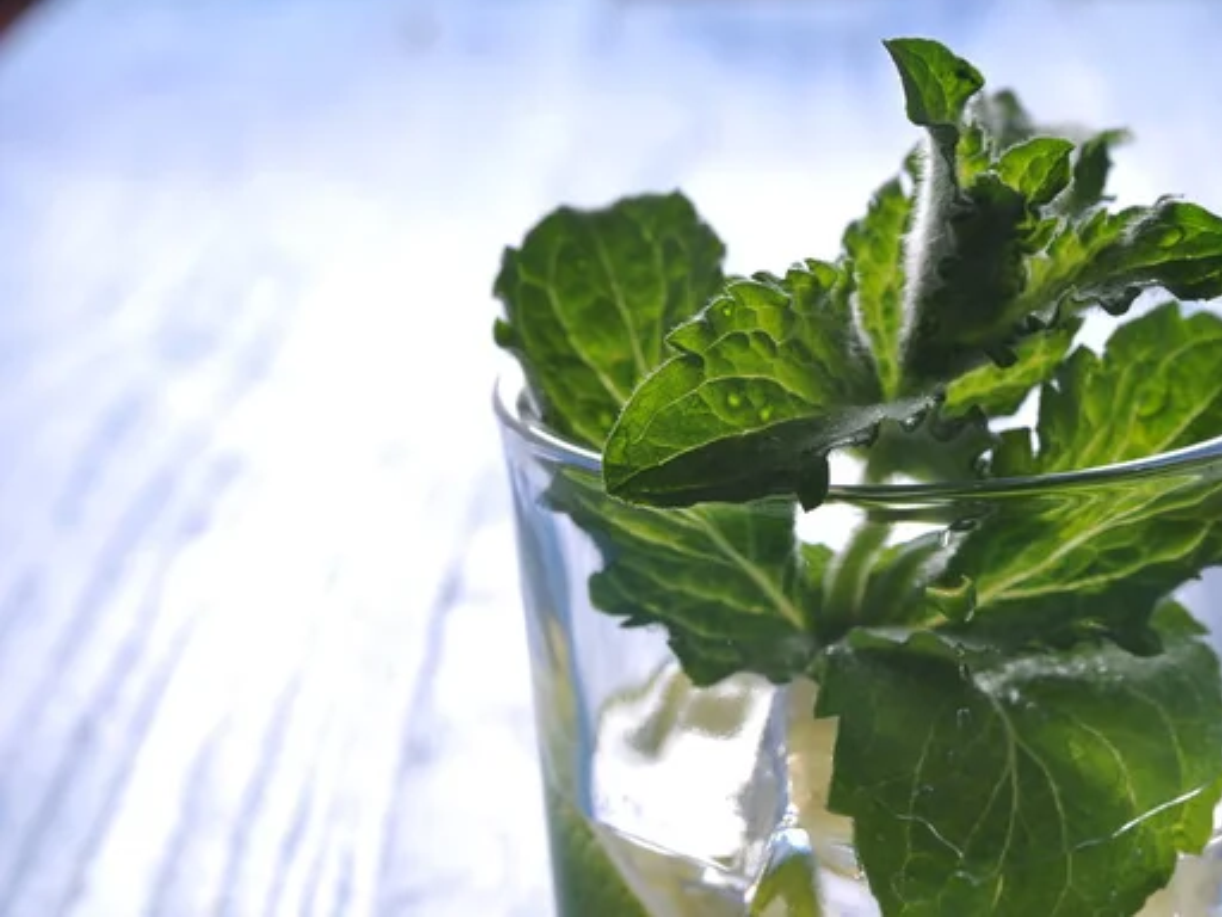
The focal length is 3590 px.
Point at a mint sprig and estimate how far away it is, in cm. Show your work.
Location: (905, 304)
Edge pixels: (609, 476), (1187, 204)
Size in pixels = √((1187 − 609)² + (476 − 204)²) = 639 px
Actual size ≈ 5.8 cm
Distance = focal length × actual size ÷ size in pixels = 3590 × 5.8 ÷ 639 = 32.6 cm
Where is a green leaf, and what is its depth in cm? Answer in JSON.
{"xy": [1142, 509], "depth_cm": 32.4}
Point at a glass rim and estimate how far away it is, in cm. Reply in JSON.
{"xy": [1130, 469], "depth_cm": 31.7}
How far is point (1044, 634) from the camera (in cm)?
33.0
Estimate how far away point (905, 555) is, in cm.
32.5
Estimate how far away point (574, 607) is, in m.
0.35
